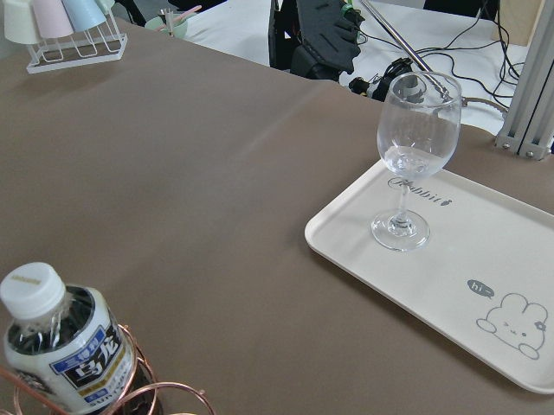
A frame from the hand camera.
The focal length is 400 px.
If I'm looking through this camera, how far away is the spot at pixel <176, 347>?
approximately 42.3 cm

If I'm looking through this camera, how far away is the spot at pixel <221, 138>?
approximately 68.6 cm

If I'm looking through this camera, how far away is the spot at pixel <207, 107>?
approximately 76.6 cm

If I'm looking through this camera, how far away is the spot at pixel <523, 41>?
approximately 102.9 cm

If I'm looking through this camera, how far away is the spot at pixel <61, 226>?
approximately 57.4 cm

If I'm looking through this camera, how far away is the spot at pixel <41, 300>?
approximately 22.8 cm

